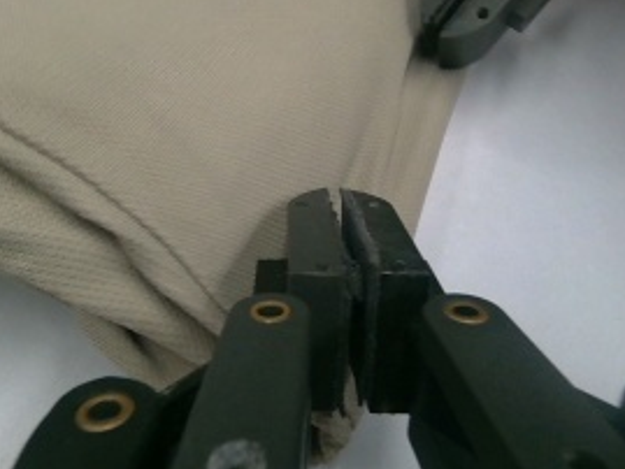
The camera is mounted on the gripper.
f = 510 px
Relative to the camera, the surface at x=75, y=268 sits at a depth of 86 mm.
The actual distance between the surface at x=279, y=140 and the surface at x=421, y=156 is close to 45 mm.
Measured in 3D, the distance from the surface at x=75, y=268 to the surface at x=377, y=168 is 81 mm.
